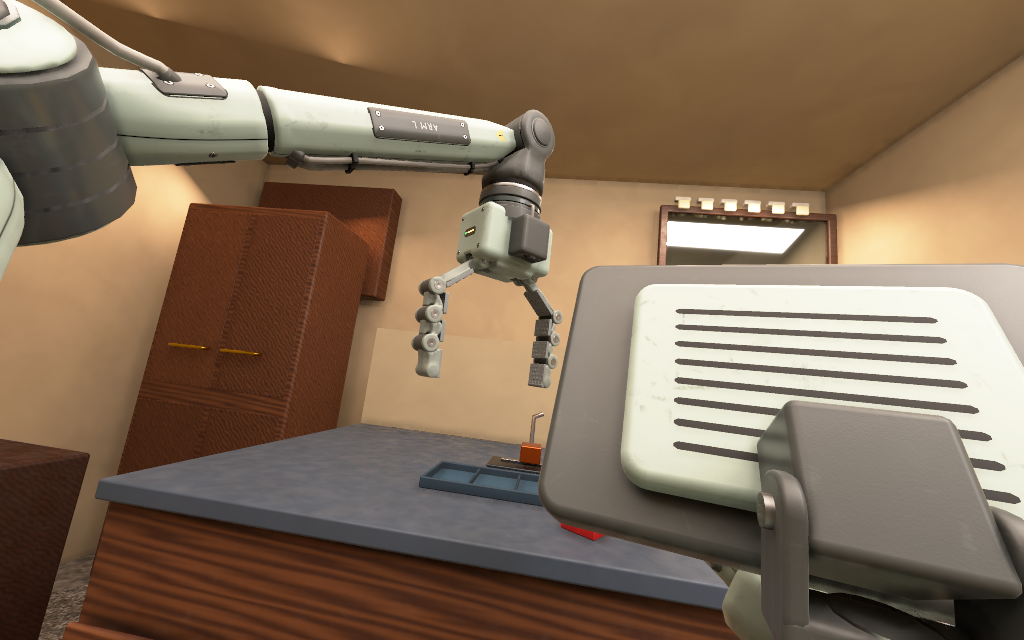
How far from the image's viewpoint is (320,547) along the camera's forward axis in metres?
0.705

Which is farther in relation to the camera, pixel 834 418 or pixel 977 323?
pixel 977 323

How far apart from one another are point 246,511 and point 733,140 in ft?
8.403

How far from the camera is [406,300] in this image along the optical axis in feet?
8.346

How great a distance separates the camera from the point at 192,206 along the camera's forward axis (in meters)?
2.057

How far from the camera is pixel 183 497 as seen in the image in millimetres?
718

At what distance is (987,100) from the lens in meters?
1.490

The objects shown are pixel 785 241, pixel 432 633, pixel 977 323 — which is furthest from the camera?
pixel 785 241

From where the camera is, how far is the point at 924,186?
1719 mm

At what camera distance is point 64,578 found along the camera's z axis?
173.7 centimetres

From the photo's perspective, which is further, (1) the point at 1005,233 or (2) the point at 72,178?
(1) the point at 1005,233

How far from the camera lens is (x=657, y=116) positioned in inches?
74.86

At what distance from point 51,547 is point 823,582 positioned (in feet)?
5.968

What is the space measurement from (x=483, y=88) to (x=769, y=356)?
2.058 metres

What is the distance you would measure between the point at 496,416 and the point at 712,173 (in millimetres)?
2029

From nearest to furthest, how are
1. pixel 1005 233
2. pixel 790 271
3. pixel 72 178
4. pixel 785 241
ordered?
pixel 72 178 → pixel 790 271 → pixel 1005 233 → pixel 785 241

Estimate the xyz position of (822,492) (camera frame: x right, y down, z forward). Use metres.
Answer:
(0.101, 0.056, 0.119)

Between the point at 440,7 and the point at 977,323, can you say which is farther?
the point at 440,7

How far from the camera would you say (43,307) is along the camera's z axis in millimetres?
1683

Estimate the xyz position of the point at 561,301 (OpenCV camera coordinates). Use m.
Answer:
(0.330, -0.123, 2.432)

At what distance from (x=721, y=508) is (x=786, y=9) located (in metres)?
1.896

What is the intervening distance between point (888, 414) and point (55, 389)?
2.849 m

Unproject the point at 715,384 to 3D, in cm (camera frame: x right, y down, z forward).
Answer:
(10.8, 3.4, 19.4)
